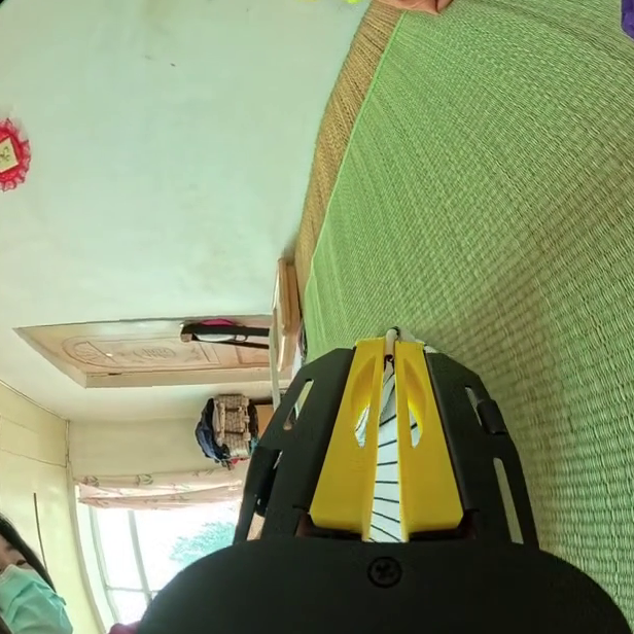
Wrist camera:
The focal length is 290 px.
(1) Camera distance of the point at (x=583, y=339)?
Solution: 11.2 cm
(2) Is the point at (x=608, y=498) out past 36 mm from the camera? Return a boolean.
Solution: true
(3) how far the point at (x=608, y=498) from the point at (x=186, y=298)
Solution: 167.3 cm
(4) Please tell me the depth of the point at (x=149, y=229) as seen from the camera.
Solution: 106.9 cm
